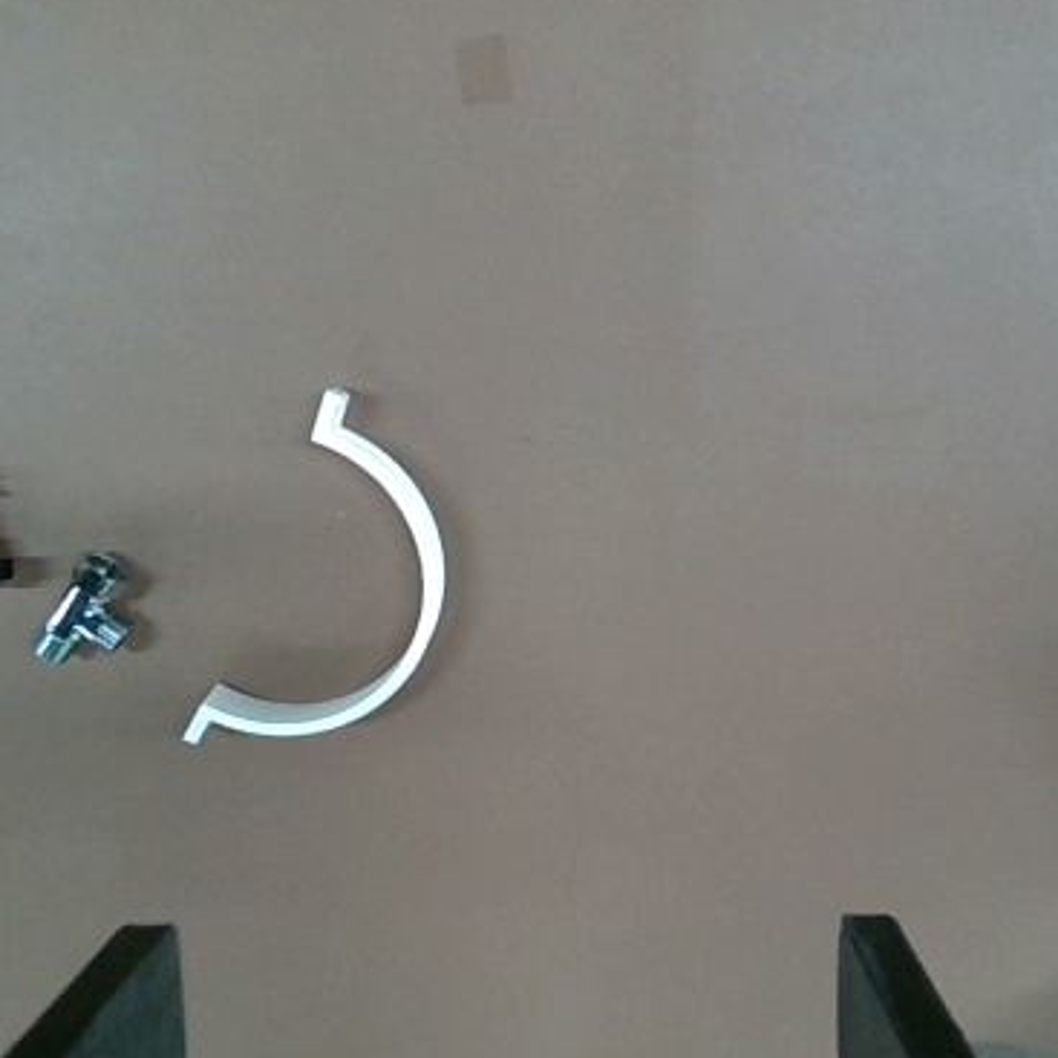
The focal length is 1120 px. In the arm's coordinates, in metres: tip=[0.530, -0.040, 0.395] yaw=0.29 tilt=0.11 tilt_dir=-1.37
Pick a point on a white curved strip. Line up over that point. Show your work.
White curved strip: pixel (234, 710)
Going straight down, the gripper lands at: (573, 485)
Offset right in the image: about -0.176 m
Offset up in the image: about -0.112 m
Image right, in the arm's axes = (cos(yaw), sin(yaw)) = (cos(0.29), sin(0.29)) = (0.958, 0.286)
Image up, in the arm's axes = (-sin(yaw), cos(yaw)) = (-0.286, 0.958)
Move = offset right * image right + offset up * image up = -0.176 * (0.958, 0.286) + (-0.112) * (-0.286, 0.958) = (-0.137, -0.158) m
New position = tip + move = (0.530, -0.040) + (-0.137, -0.158) = (0.393, -0.198) m
Length of the move = sqrt((-0.137)^2 + (-0.158)^2) = 0.209 m
Lined up before moving (within 0.02 m)? 0.209 >= 0.02, so no
